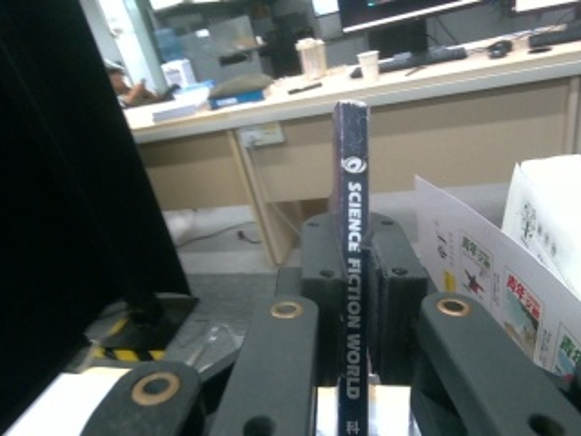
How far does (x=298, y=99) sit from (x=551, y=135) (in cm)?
87.1

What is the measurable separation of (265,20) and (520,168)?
204.31 inches

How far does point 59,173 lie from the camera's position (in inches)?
53.32

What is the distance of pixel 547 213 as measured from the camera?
0.538ft

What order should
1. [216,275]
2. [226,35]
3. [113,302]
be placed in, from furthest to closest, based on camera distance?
[226,35], [216,275], [113,302]

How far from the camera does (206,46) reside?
5107 mm

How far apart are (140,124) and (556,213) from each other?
70.61 inches

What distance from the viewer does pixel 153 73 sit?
4.996m

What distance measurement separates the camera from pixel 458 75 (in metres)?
1.252

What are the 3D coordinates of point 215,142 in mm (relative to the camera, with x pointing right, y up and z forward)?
(-307, 309, 1638)

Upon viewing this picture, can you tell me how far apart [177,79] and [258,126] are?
13.232 ft

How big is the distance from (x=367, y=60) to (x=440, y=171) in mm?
483

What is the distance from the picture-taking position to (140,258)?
1.509 m

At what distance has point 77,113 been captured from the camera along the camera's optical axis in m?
1.268

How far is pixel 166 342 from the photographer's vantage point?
5.058ft

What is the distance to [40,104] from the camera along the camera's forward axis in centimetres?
124.9

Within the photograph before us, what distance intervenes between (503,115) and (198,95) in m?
1.244

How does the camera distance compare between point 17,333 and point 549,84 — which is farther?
point 17,333

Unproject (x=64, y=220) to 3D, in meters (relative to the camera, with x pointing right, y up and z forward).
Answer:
(-0.825, -0.010, 1.481)

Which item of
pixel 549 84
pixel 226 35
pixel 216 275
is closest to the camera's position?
pixel 549 84

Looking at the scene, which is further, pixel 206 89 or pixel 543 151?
pixel 206 89

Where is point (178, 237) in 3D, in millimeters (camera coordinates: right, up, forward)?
(-662, -113, 2390)
